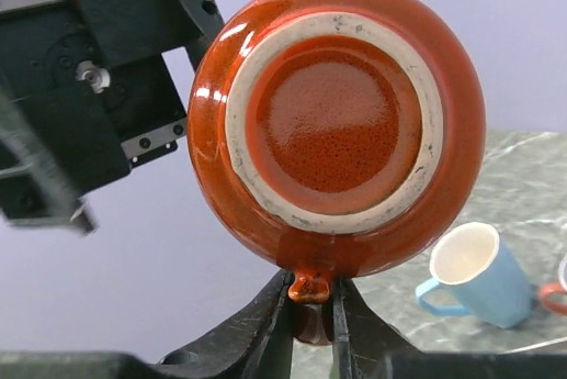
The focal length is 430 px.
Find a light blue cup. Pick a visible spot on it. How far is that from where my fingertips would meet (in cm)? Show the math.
Where the fingertips would meet: at (312, 278), depth: about 14.9 cm
Light blue cup: at (485, 285), depth: about 44.4 cm
Forward = object depth - fingertip depth = 44.4 - 14.9 = 29.5 cm
Right of the fingertips: about 16.7 cm
Down from the fingertips: about 4.3 cm
Distance = sqrt(forward^2 + right^2 + down^2) = sqrt(29.5^2 + 16.7^2 + 4.3^2) = 34.2 cm
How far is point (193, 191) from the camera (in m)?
0.690
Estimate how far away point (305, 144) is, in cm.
10.6
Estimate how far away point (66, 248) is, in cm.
63.4
